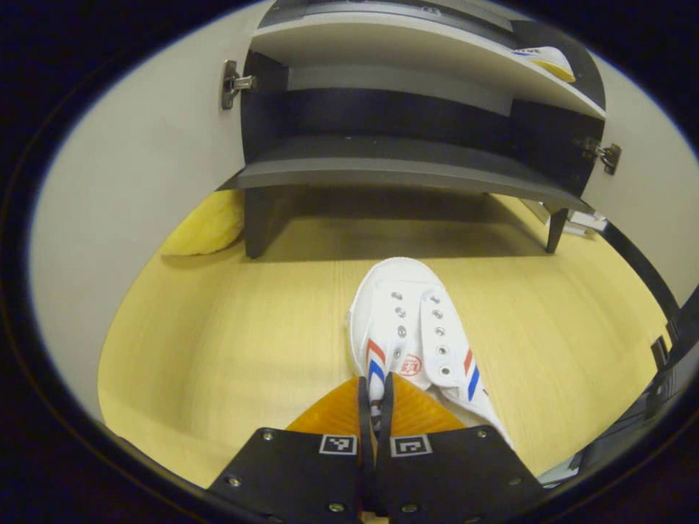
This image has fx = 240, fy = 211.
**Which has the larger distance to the camera, the wooden floor @ 238,342 or the white shoe @ 412,335? Reply in plain English.**
Ranking the wooden floor @ 238,342 and the white shoe @ 412,335 by depth, the farther comes out as the wooden floor.

**how far the surface at 242,397 from the white shoe @ 412,335
Reply in plain English.**
The vector from the surface at 242,397 to the white shoe @ 412,335 has a length of 156 millimetres.

**Based on this photo, what's the distance between the surface at 316,389 and the wooden floor @ 238,342? Reply in plain English.**
The segment joining the surface at 316,389 and the wooden floor @ 238,342 has a length of 90 millimetres.

**Camera-to-surface at 439,194 range? Reply in plain English.**
Measured from the camera, the surface at 439,194 is 425 millimetres away.

